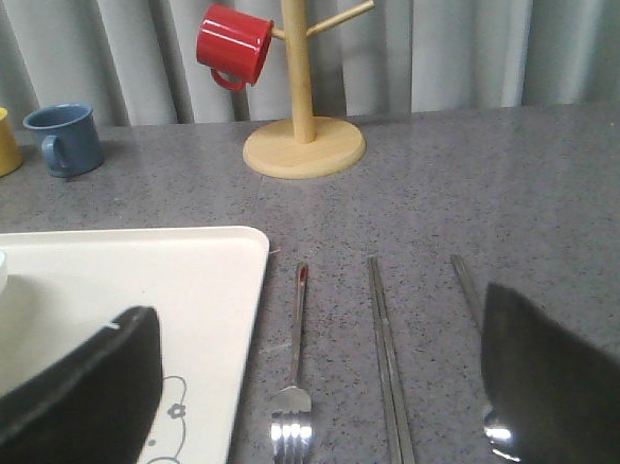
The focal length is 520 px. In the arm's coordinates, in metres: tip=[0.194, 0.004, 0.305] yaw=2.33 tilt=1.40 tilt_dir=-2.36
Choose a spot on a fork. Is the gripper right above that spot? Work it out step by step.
Fork: pixel (294, 402)
Going straight down, the gripper lands: below the picture
Error right in the picture ~ -0.040 m
Error up in the picture ~ 0.136 m
Picture right, in the arm's axes = (cos(yaw), sin(yaw)) = (cos(2.33), sin(2.33)) = (-0.688, 0.725)
Picture up, in the arm's axes = (-sin(yaw), cos(yaw)) = (-0.725, -0.688)
Move = error right * picture right + error up * picture up = -0.040 * (-0.688, 0.725) + 0.136 * (-0.725, -0.688) = (-0.071, -0.123) m
Target = tip + move = (0.194, 0.004) + (-0.071, -0.123) = (0.123, -0.119) m
Length of the move = sqrt((-0.071)**2 + (-0.123)**2) = 0.142 m
Lined up (within 0.02 m)? 0.142 >= 0.02, so no
